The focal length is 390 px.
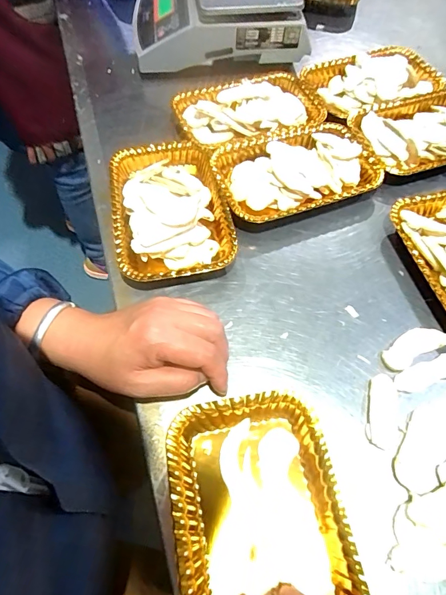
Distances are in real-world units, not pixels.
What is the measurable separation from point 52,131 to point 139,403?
684 millimetres

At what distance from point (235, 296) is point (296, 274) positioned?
7.0 cm

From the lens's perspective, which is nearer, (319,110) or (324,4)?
(319,110)

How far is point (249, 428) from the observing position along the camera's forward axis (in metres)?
0.328

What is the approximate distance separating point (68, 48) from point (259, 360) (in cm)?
59.1

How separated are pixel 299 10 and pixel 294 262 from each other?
0.361 m

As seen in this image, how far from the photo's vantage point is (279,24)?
0.526 meters

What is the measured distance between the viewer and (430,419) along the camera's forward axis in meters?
0.337

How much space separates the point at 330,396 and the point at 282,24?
486 millimetres

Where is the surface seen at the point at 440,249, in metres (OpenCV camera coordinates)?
(0.228, -0.050, 0.412)

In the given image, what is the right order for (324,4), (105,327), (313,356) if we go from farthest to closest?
(324,4) → (313,356) → (105,327)

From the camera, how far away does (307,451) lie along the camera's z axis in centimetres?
31.9

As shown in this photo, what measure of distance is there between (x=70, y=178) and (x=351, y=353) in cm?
81.7

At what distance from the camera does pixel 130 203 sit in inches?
16.63

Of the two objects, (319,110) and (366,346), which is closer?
(366,346)

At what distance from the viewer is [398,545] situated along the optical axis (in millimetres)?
291

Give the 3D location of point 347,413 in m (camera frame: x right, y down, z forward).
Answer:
(0.108, 0.100, 0.340)

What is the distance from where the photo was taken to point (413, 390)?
0.350 m

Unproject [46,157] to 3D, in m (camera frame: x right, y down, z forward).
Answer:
(-0.388, -0.307, 0.864)

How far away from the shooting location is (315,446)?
1.020 ft

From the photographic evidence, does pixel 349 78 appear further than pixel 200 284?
Yes

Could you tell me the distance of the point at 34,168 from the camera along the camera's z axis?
4.873ft

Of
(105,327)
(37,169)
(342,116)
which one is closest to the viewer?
(105,327)
